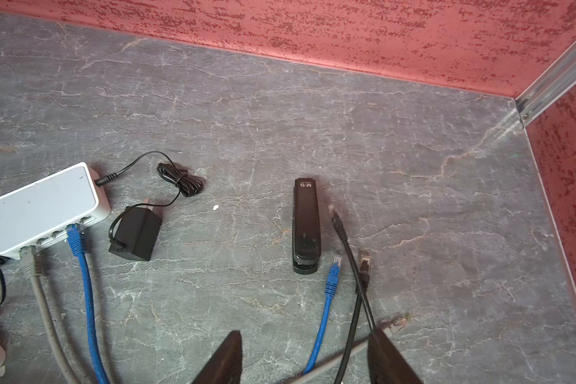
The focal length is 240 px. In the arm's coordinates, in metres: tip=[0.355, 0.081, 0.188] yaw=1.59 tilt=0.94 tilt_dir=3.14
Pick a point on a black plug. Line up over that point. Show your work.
Black plug: at (137, 231)
Spot straight below the gripper: (295, 339)
Error right in the picture ~ -0.167 m
Error up in the picture ~ 0.096 m
Picture right, in the arm's axes = (cos(yaw), sin(yaw)) = (cos(1.59), sin(1.59)) = (-0.019, 1.000)
Picture up, in the arm's axes = (-sin(yaw), cos(yaw)) = (-1.000, -0.019)
Move = error right * picture right + error up * picture up = -0.167 * (-0.019, 1.000) + 0.096 * (-1.000, -0.019) = (-0.093, -0.169) m
Goal = tip + move = (0.355, 0.081) + (-0.093, -0.169) = (0.262, -0.088) m
Length of the move = sqrt((-0.093)**2 + (-0.169)**2) = 0.193 m
Lined up to begin with (within 0.02 m)? 0.193 >= 0.02, so no
